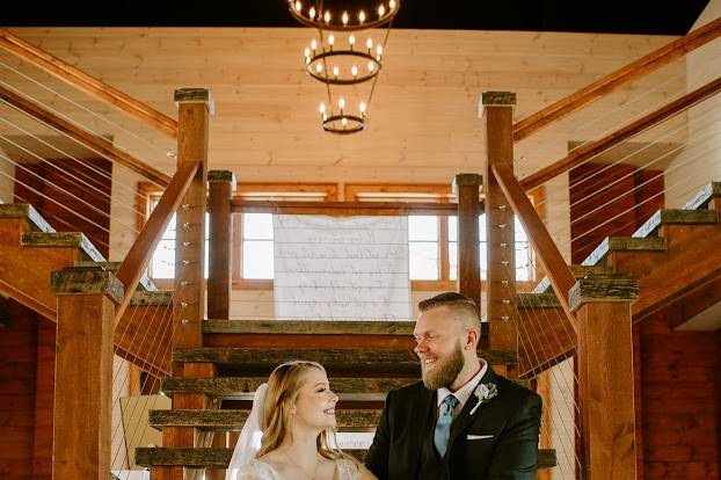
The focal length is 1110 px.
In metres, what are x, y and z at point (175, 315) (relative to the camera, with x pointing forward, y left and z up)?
(5.43, 0.91, -0.37)

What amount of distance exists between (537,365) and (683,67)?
18.6ft

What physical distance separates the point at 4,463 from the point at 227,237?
5523 millimetres

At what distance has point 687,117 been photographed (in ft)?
34.7

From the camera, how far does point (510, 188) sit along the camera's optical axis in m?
5.16

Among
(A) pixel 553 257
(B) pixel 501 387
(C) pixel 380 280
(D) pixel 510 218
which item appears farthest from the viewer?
(C) pixel 380 280

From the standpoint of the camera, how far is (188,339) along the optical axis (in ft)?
17.8

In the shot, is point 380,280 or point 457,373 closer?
point 457,373

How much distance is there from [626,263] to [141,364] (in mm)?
2698

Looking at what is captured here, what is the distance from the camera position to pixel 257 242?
1066cm

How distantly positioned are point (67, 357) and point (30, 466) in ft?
23.5

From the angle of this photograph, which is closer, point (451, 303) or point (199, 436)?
point (451, 303)

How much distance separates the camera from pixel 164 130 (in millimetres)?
5750

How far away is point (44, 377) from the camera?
10.4 meters

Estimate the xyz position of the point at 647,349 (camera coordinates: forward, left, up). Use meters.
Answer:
(10.62, -2.75, -1.05)

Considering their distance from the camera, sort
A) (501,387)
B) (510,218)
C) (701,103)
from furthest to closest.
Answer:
(701,103) > (510,218) > (501,387)

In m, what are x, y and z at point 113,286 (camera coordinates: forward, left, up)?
(3.80, 0.85, -0.16)

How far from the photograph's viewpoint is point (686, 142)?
34.3ft

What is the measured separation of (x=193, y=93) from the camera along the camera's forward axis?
5.65m

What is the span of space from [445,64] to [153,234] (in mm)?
6483

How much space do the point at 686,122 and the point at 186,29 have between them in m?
4.88

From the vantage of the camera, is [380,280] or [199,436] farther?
[380,280]

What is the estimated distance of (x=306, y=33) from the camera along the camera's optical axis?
10.7 metres
